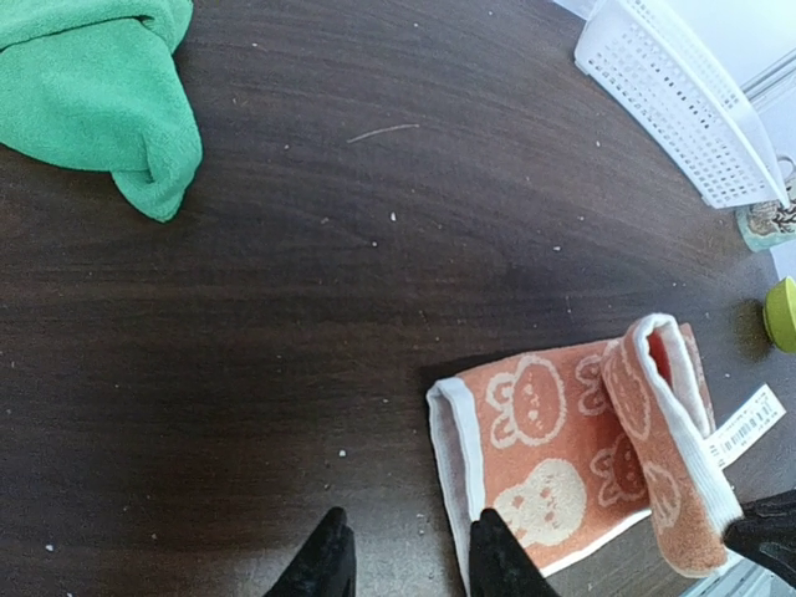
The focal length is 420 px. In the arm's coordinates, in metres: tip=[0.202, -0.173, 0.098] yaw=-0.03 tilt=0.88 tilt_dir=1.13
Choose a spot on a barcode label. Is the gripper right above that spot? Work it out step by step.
Barcode label: at (761, 411)
Going straight down, the gripper lands at: (325, 496)
Gap right in the image ≈ 0.132 m
Gap up in the image ≈ 0.024 m
Image right, in the arm's axes = (cos(yaw), sin(yaw)) = (cos(-0.03), sin(-0.03)) = (1.000, -0.030)
Image up, in the arm's axes = (-sin(yaw), cos(yaw)) = (0.030, 1.000)
Move = gap right * image right + gap up * image up = 0.132 * (1.000, -0.030) + 0.024 * (0.030, 1.000) = (0.133, 0.020) m
Goal = tip + move = (0.202, -0.173) + (0.133, 0.020) = (0.335, -0.153) m
Distance to move = sqrt(0.133^2 + 0.020^2) = 0.134 m
Lined up (within 0.02 m)? 0.134 >= 0.02, so no
